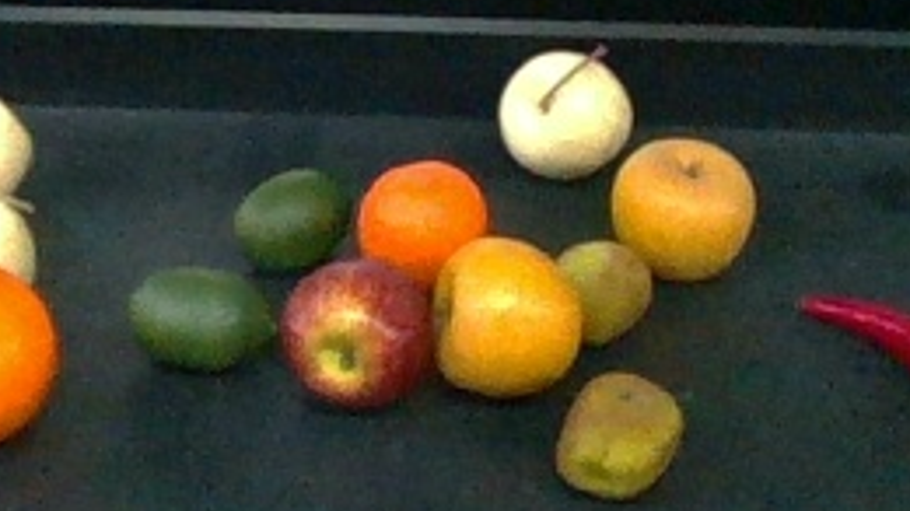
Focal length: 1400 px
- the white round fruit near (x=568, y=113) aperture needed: 0.09 m.
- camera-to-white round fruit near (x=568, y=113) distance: 0.94 m.
